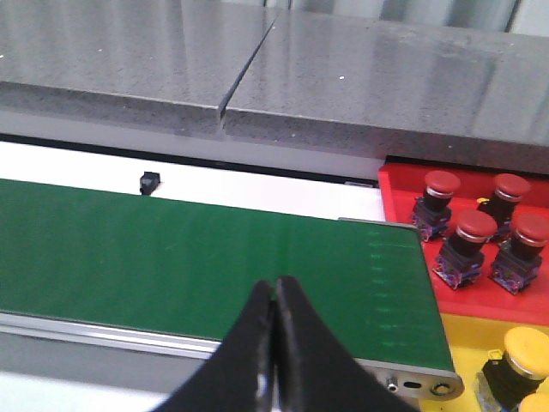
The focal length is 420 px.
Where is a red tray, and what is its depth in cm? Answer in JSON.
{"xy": [533, 309], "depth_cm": 40.2}
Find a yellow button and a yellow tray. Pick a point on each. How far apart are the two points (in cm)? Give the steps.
Yellow button: pixel (527, 343), depth ≈ 28.9 cm
Yellow tray: pixel (473, 336), depth ≈ 36.2 cm
Gap in the image plane ≈ 1.9 cm
Depth gap = 36.2 - 28.9 = 7.3 cm
Straight-line distance = sqrt(gap in the image plane^2 + depth gap^2) = sqrt(1.9^2 + 7.3^2) = 7.5 cm
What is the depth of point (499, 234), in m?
0.48
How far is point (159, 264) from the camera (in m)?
0.33
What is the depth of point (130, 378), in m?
0.31
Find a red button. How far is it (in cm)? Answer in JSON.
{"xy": [444, 182], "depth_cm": 44.7}
